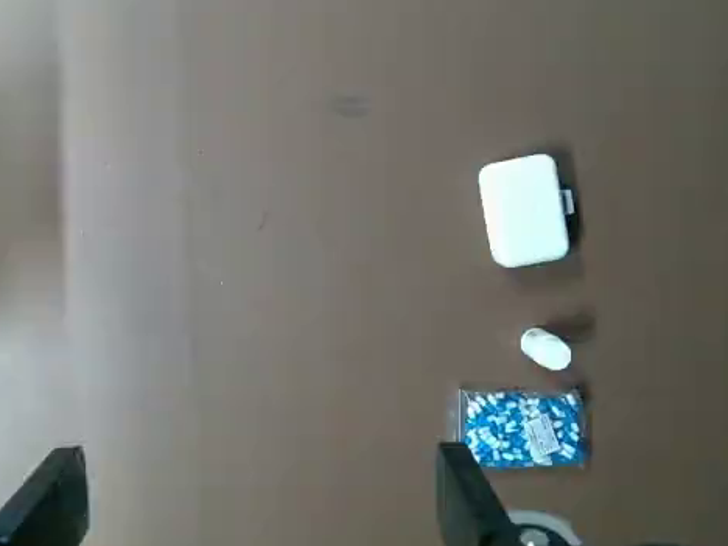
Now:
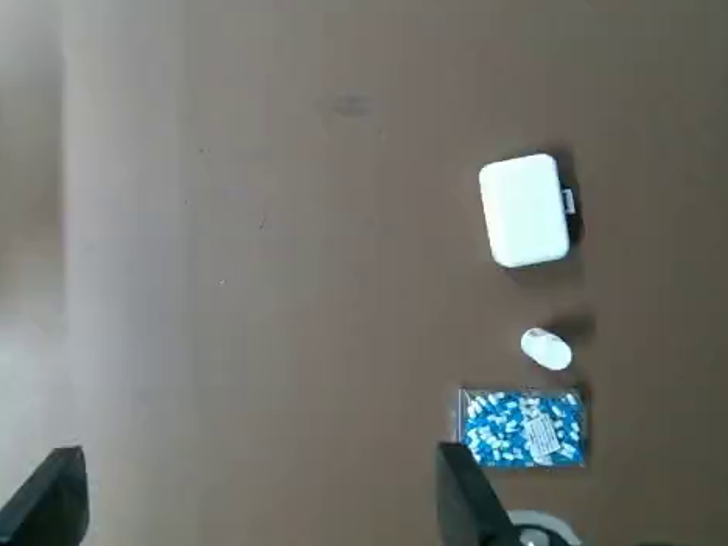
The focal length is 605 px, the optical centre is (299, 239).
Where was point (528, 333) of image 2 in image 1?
[527, 334]
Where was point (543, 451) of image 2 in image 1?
[543, 452]
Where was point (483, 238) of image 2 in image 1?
[482, 239]
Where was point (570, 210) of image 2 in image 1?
[569, 211]
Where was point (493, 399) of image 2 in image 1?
[493, 399]
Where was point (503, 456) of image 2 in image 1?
[502, 456]
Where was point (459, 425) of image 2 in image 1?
[459, 425]
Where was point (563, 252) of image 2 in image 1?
[563, 253]
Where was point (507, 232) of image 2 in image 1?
[507, 233]
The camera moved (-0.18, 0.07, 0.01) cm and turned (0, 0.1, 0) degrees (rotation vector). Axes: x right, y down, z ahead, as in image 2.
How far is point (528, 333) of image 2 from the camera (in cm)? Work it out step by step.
In image 1: (527, 334)
Lens distortion: small
Corrected for the turn = (527, 334) rotated by (0, -0.1, 0) degrees = (526, 334)
Shift in x = 526 - 528 = -2 px, too small to triangulate
Depth by eye ≈ 64.3 cm
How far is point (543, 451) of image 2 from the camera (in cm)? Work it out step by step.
In image 1: (543, 452)
Lens distortion: small
Corrected for the turn = (543, 452) rotated by (0, -0.1, 0) degrees = (542, 452)
Shift in x = 542 - 543 = -1 px, too small to triangulate
Depth by eye ≈ 64.4 cm
